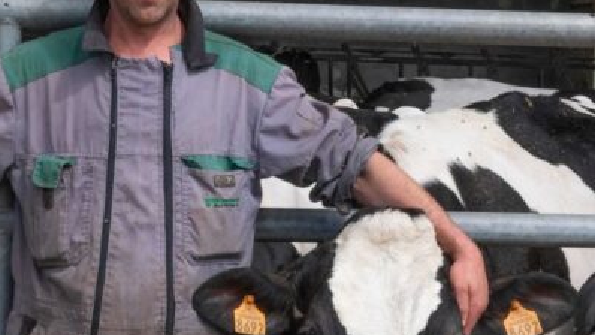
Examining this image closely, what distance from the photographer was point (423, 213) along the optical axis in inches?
121

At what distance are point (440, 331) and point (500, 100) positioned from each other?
3.12 m

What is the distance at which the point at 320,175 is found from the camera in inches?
117

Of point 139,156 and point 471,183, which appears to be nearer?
point 139,156

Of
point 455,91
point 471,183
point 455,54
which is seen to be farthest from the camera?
point 455,54

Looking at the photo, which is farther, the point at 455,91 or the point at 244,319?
the point at 455,91

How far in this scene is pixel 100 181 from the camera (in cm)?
278

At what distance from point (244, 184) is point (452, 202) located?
189cm

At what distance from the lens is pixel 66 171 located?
2778mm

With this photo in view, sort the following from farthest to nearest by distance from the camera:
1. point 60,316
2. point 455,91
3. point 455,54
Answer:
point 455,54 > point 455,91 > point 60,316

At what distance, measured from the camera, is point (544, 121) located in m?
6.04

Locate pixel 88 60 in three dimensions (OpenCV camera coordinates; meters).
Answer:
(-0.41, -0.21, 2.86)

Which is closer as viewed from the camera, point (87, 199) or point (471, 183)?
point (87, 199)

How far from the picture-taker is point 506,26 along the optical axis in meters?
3.04

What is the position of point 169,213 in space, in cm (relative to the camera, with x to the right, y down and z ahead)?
(-24, 9, 278)

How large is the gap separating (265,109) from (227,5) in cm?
24

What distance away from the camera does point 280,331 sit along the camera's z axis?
10.2 feet

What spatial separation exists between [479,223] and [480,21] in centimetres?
42

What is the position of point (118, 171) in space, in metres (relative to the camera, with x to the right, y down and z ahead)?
(-0.34, 0.01, 2.78)

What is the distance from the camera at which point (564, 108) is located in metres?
6.39

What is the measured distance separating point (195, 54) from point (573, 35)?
812 mm

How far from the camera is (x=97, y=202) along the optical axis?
9.09 ft

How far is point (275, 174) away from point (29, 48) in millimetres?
550
